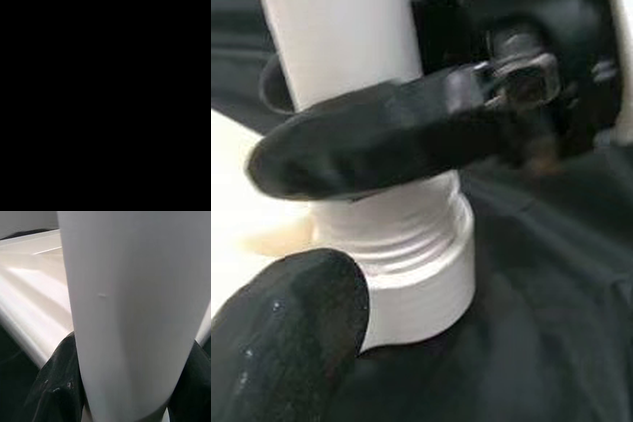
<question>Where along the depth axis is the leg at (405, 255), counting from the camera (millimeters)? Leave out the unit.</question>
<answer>191</answer>
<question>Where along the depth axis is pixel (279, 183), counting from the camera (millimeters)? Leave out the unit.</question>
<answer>151</answer>
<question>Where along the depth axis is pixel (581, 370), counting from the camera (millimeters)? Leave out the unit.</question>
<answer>200</answer>
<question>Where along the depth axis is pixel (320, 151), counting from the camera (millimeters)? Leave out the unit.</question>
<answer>140</answer>
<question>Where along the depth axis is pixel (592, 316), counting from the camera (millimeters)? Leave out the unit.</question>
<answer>215</answer>
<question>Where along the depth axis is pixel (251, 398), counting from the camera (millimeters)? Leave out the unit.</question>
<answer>61</answer>
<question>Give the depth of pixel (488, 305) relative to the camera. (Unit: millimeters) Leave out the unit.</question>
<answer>227</answer>
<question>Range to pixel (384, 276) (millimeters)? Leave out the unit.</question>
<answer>194</answer>
